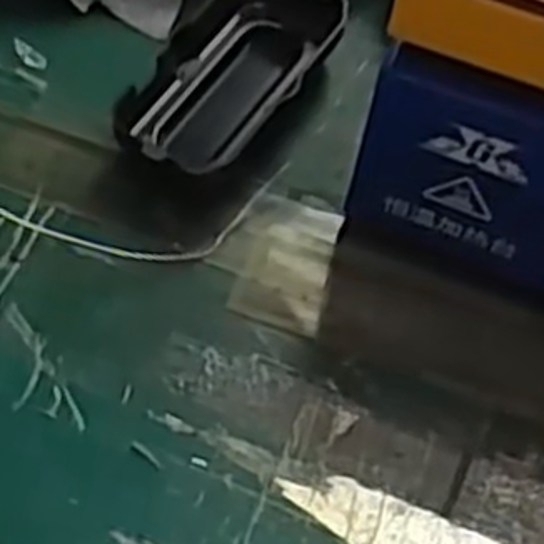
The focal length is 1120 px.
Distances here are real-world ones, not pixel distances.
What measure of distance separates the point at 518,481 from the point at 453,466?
0.072 ft

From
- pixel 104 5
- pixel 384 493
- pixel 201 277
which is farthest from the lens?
pixel 104 5

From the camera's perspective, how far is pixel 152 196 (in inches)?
16.97

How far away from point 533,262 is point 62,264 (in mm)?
169

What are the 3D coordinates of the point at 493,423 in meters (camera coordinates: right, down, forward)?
(0.076, 0.053, 0.396)

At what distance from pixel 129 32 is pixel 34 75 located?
0.153 feet

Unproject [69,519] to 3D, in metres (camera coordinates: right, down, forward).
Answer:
(-0.066, 0.081, 0.360)

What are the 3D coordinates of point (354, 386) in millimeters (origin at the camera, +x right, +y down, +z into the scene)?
(29, 40, 396)

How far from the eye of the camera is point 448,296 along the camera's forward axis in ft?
1.384

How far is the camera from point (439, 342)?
0.411m

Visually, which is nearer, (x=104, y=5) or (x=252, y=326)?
(x=252, y=326)

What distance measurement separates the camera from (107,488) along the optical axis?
367mm

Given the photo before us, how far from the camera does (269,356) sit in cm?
39.8

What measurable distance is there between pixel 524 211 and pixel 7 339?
0.185m

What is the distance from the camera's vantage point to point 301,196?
43.2 centimetres

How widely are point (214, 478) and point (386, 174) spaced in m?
0.122

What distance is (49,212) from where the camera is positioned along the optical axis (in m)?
0.422

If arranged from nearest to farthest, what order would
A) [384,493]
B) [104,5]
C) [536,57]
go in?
[536,57] < [384,493] < [104,5]

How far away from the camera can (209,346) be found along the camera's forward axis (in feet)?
1.308

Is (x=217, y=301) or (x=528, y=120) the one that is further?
(x=217, y=301)

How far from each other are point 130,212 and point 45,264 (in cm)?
3.9

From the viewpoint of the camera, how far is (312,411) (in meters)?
0.389
